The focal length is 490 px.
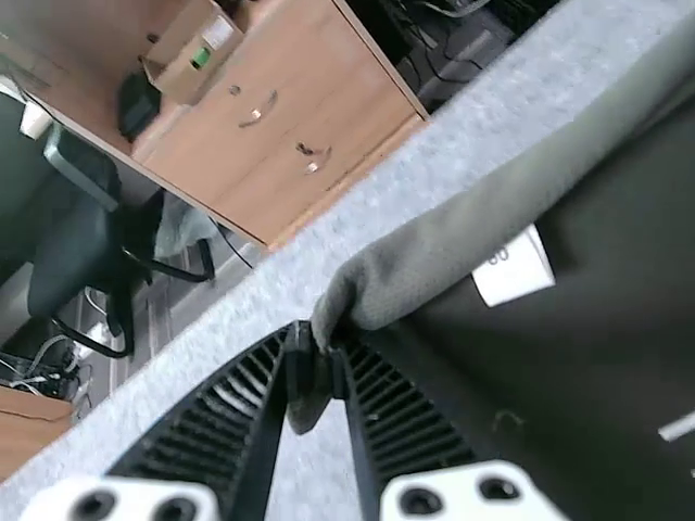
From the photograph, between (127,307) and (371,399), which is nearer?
(371,399)

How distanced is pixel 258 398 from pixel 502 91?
25.7cm

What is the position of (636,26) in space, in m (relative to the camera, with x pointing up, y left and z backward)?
(0.119, -0.158, -0.256)

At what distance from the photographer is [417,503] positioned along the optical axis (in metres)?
0.074

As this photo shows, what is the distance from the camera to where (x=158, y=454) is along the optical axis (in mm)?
84

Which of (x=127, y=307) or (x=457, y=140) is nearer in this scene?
(x=457, y=140)

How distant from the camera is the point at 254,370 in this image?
0.110 meters

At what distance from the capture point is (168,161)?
3.321 ft

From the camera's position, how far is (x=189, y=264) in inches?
68.72

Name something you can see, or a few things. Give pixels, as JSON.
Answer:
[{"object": "office chair", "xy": [65, 240]}, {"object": "white tag", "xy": [513, 272]}]

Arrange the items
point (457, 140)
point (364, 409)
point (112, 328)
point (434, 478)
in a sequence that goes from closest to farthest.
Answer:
point (434, 478), point (364, 409), point (457, 140), point (112, 328)

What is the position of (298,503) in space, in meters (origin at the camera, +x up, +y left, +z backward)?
(-0.131, 0.019, -0.261)

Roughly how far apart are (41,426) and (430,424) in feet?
6.505

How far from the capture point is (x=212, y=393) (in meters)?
0.100

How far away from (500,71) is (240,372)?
26.7cm

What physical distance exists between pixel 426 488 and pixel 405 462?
0.011m

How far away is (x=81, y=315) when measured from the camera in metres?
2.088

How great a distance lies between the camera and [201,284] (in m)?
1.683
